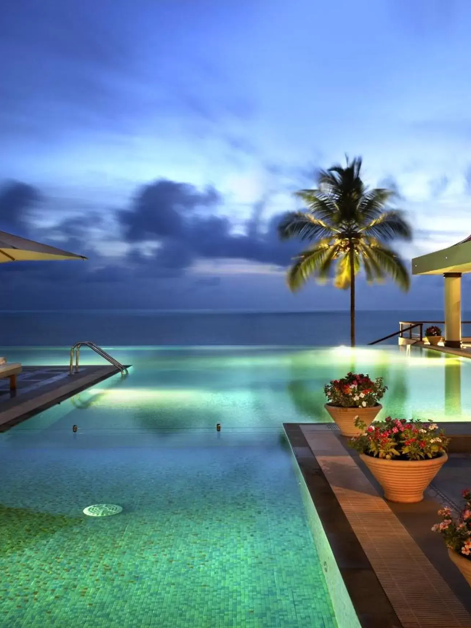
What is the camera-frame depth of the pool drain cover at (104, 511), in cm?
450.8
